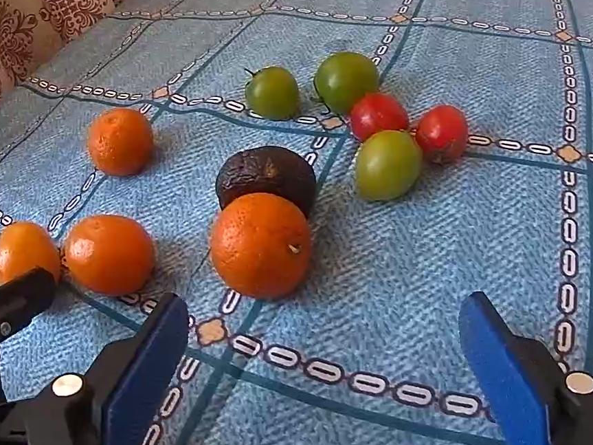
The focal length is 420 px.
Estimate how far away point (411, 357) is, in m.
0.133
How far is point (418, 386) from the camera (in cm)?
12.6
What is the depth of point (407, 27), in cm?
29.0
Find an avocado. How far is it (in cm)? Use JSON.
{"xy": [265, 175], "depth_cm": 16.2}
